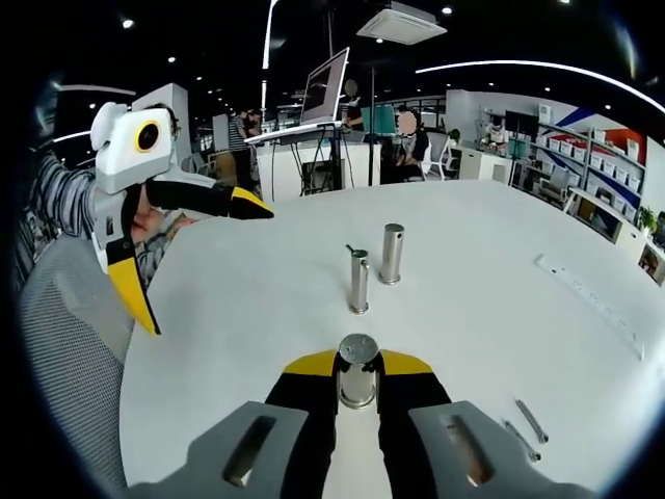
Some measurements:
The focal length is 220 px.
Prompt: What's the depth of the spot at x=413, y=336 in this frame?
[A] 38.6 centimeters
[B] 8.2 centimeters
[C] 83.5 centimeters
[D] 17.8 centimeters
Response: [D] 17.8 centimeters

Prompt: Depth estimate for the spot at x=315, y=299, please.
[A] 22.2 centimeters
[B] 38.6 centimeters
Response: [A] 22.2 centimeters

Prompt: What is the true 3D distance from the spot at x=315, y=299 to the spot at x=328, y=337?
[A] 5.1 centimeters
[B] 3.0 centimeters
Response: [A] 5.1 centimeters

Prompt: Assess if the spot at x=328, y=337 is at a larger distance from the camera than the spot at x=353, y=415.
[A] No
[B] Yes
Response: [B] Yes

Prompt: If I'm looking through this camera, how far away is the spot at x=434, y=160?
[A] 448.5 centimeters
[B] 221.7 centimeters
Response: [B] 221.7 centimeters

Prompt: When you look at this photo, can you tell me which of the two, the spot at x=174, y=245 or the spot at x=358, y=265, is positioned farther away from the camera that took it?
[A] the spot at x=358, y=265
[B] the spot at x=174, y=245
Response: [B] the spot at x=174, y=245

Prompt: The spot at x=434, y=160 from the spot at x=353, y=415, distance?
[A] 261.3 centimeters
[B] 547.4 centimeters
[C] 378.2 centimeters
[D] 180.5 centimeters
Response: [A] 261.3 centimeters

